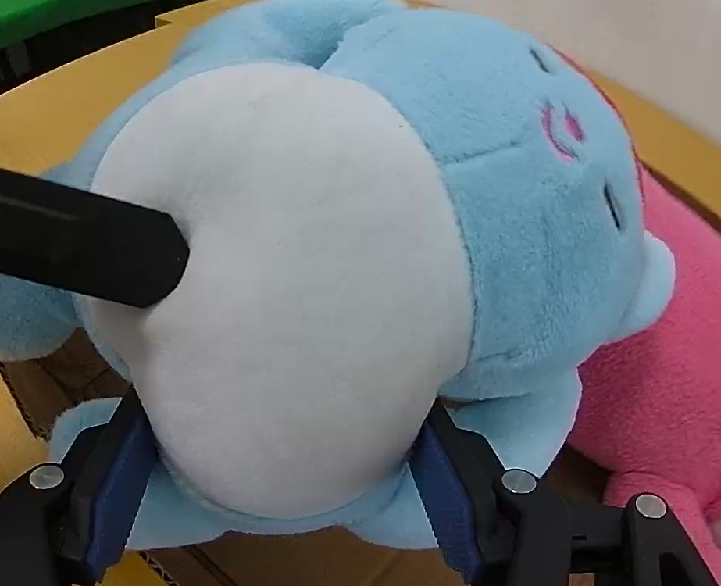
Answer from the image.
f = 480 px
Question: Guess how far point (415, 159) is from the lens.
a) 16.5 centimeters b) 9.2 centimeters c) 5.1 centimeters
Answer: b)

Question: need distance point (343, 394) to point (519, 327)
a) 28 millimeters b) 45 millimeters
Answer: b)

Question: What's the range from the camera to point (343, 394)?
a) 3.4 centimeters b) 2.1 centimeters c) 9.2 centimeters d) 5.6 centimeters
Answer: c)

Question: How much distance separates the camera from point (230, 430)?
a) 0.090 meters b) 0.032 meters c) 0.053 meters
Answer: a)

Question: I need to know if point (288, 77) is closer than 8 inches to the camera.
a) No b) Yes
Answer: b)

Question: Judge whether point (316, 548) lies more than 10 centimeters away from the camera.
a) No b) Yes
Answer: b)

